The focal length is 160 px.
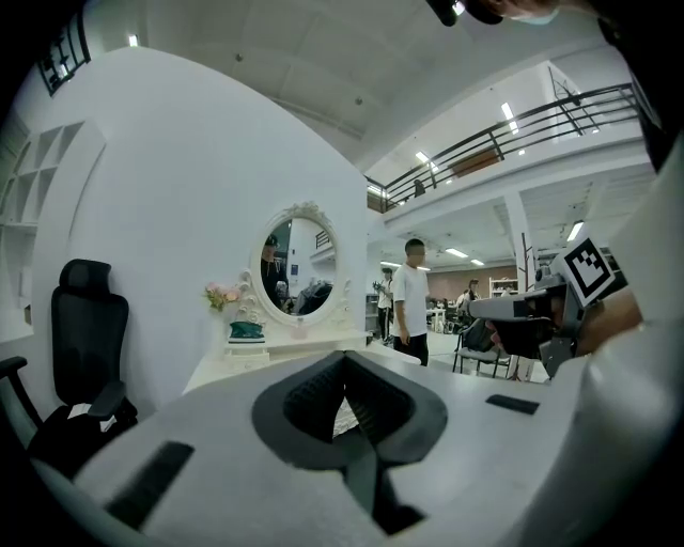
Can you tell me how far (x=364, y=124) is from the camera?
10.822 ft

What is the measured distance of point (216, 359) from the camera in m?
0.566

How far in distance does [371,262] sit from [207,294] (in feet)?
13.025

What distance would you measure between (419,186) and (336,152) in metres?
3.258

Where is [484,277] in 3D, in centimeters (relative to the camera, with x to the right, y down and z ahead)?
(533.4, 16.9, 488.8)

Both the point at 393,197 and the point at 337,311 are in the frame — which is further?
the point at 393,197

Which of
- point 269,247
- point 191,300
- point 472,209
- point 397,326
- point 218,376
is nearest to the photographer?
point 218,376

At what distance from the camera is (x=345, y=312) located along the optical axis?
3.253 ft

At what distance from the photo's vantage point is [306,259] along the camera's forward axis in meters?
0.943

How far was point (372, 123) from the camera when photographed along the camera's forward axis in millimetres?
3238

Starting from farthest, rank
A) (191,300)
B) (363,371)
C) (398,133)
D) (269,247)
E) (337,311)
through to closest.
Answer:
(398,133)
(337,311)
(269,247)
(191,300)
(363,371)

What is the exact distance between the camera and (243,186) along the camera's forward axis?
73.8 centimetres

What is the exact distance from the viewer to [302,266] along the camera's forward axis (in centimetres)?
92.9

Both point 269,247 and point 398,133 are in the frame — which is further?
point 398,133

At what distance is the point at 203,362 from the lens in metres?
0.525

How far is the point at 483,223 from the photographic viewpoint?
264.4 centimetres

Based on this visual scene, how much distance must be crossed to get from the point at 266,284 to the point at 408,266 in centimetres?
120.7

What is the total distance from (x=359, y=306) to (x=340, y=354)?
99.8 centimetres

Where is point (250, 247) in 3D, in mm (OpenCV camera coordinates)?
(-461, -129, 748)

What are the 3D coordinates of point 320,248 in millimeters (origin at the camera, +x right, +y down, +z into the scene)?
(-136, -152, 990)

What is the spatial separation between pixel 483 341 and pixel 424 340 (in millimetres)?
878

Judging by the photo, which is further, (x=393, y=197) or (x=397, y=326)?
(x=393, y=197)

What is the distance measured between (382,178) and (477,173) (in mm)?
2984
